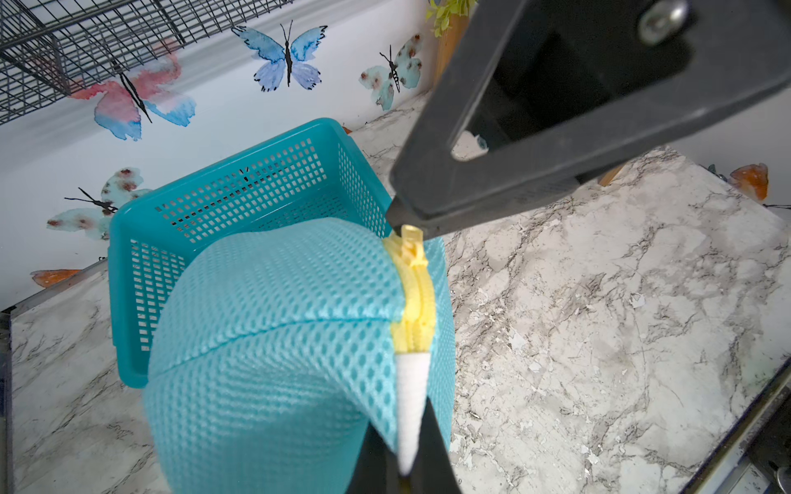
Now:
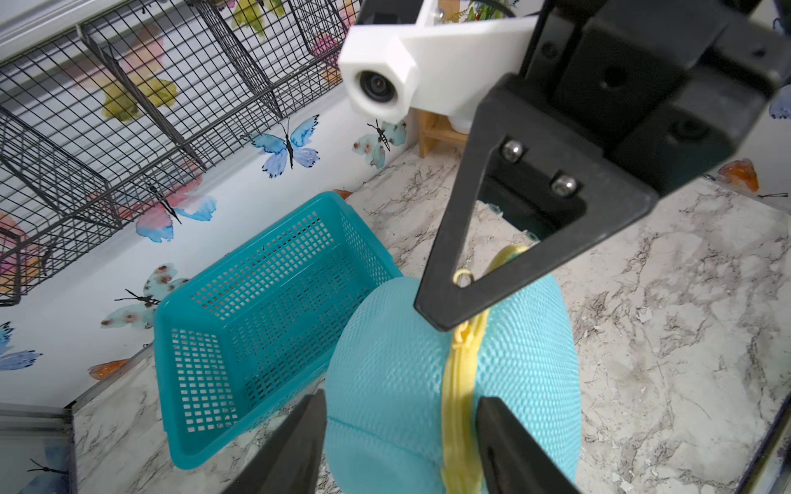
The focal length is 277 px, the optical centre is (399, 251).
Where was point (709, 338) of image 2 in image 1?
[695, 332]
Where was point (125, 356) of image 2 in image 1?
[77, 266]
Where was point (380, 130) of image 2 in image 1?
[392, 64]
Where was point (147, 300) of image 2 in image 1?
[105, 207]
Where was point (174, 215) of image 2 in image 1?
[143, 109]
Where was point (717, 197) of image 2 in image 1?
[728, 197]
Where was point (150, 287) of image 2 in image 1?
[110, 192]
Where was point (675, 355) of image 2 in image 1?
[660, 343]
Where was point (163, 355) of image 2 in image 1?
[119, 267]
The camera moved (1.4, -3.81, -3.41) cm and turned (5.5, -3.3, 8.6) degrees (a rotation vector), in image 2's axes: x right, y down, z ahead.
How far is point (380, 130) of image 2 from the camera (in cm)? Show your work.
Match in image 1: (392, 64)
Lens distortion: small, but non-square pixels can throw off triangulation
Depth ≈ 62.1 cm
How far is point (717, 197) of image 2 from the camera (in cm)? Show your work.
Match in image 1: (728, 197)
Lens distortion: small
Without the rotation = (728, 197) rotated by (-5.5, 3.3, -8.6) degrees = (750, 169)
Shift in x = 750 − 717 = 33 px
Pixels from centre = 750 − 399 = 351 px
Depth = (focal length × move right − pixels from centre × move ahead) ÷ shift = (277 × 1.4 − 351 × (-3.41)) ÷ 33 = (387.8 − (-1196.91)) ÷ 33 = 1584.71 ÷ 33 = 48.0 cm
